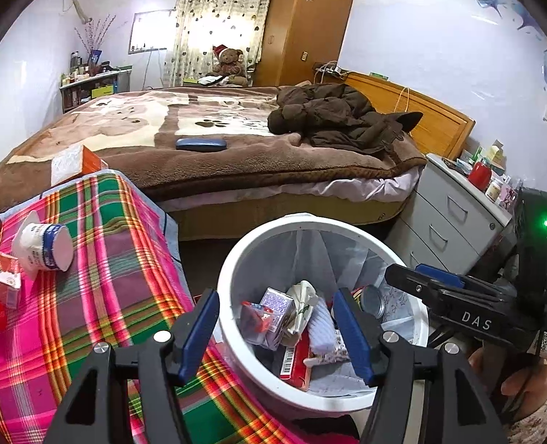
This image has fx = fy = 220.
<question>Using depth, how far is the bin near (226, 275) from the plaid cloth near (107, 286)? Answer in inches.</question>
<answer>4.8 inches</answer>
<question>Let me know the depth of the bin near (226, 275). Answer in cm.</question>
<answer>20.6 centimeters</answer>
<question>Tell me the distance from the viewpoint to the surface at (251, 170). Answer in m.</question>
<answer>0.524 meters</answer>
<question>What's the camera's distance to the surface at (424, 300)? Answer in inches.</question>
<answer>4.9 inches</answer>
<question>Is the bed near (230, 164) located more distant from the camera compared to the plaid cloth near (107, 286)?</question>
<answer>Yes</answer>
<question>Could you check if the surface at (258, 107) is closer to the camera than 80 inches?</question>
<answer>Yes</answer>
